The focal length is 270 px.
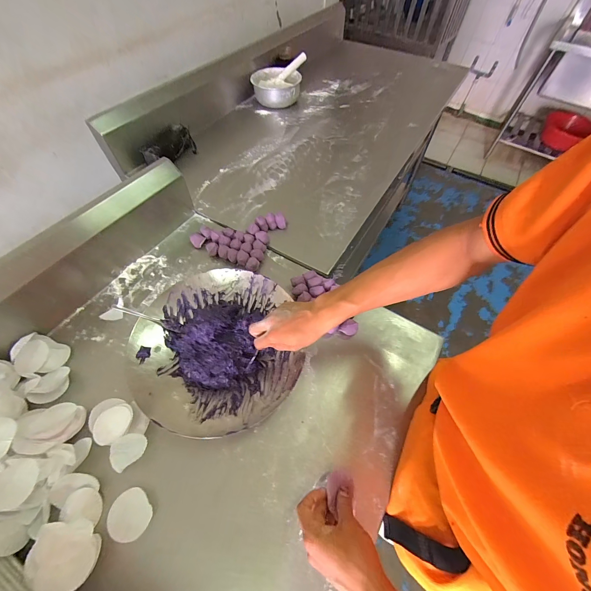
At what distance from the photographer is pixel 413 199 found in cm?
237.7

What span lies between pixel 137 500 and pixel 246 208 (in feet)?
2.163

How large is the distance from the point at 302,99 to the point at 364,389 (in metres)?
1.184

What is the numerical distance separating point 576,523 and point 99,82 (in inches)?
61.62

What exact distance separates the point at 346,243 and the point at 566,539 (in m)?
0.606

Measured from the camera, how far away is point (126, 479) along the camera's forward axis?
0.429 m

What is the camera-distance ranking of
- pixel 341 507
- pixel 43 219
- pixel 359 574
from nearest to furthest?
pixel 359 574
pixel 341 507
pixel 43 219

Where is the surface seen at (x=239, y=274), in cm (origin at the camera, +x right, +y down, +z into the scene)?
(-11.9, -4.5, 58.2)

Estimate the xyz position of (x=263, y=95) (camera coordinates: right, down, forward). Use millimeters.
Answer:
(-125, -794, 1091)

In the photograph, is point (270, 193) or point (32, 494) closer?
point (32, 494)

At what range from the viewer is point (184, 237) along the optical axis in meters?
0.706

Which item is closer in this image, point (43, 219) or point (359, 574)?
point (359, 574)

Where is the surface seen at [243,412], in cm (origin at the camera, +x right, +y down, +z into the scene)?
(-8.6, 19.4, 45.4)

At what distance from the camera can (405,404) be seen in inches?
20.09

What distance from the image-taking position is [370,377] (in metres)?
0.540

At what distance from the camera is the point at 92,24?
2.928ft

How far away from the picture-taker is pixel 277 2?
1.376 metres

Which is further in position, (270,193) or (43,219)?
(43,219)

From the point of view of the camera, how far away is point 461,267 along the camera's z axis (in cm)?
36.5

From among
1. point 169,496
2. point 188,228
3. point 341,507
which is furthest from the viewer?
point 188,228

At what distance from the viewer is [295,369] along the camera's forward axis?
1.596 feet

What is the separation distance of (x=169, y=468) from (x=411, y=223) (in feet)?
7.252

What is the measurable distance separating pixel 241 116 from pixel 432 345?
1164 millimetres
